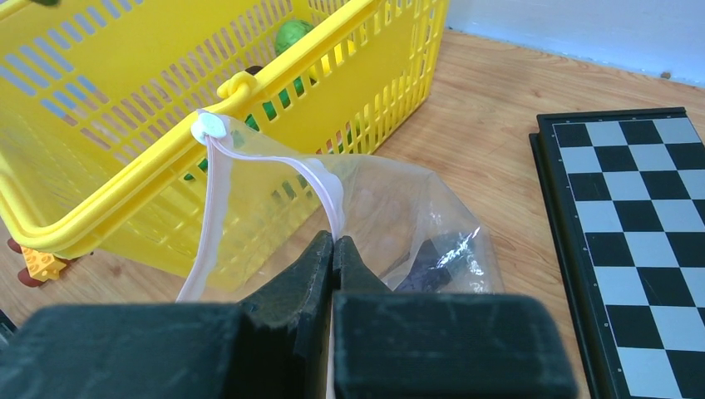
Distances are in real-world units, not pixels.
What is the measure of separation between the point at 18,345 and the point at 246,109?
223mm

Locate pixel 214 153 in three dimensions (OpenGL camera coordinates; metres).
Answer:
(-0.064, 0.021, -0.170)

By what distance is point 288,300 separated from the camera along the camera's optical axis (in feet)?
0.263

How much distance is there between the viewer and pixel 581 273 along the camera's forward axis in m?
0.334

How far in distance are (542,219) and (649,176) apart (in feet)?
0.368

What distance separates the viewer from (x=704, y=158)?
0.373 m

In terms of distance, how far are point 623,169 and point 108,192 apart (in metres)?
0.469

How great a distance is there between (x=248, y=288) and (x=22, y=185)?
0.758ft

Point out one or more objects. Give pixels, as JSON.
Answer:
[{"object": "limp zip-top bag", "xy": [391, 200]}]

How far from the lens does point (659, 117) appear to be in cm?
40.7

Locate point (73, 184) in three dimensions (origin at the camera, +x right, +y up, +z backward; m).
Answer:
(-0.239, 0.011, -0.307)

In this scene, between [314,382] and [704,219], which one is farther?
[704,219]

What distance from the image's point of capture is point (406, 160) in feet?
1.561

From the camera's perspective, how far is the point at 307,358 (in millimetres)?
66

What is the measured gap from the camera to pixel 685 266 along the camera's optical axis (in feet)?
1.059

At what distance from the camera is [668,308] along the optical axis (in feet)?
1.010

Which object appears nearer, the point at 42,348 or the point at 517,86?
the point at 42,348

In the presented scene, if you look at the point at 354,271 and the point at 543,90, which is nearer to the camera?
the point at 354,271
